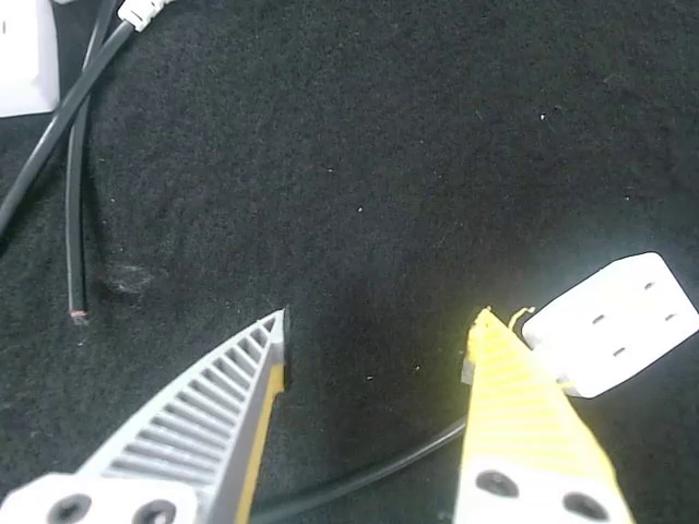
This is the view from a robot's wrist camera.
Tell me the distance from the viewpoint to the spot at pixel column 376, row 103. ~0.188 metres.
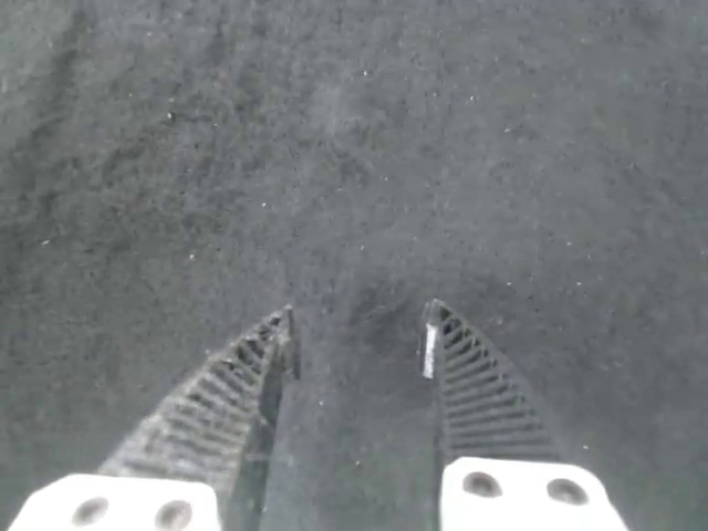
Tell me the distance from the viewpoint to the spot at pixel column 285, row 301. ~0.146 metres.
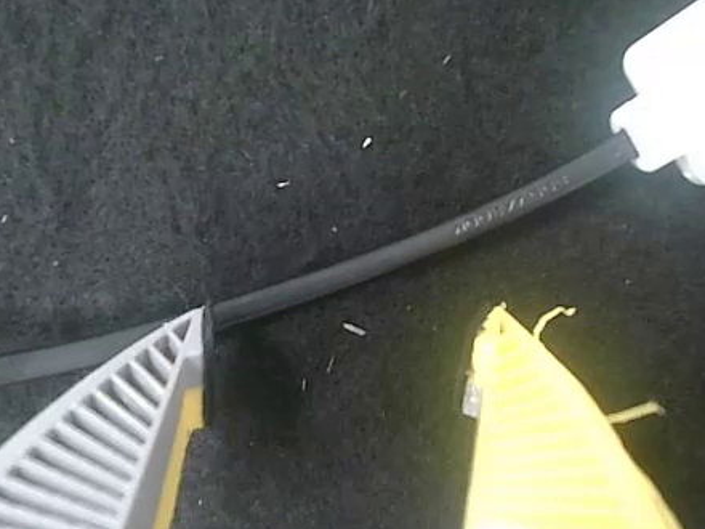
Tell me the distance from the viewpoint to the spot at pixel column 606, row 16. ~0.131 metres.
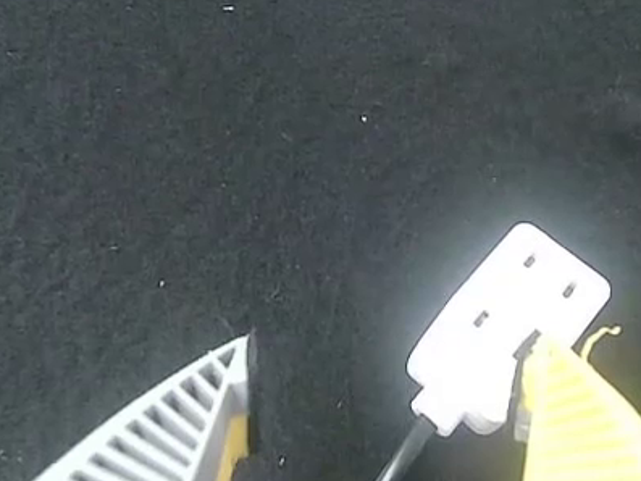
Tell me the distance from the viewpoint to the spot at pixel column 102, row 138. ~0.220 metres.
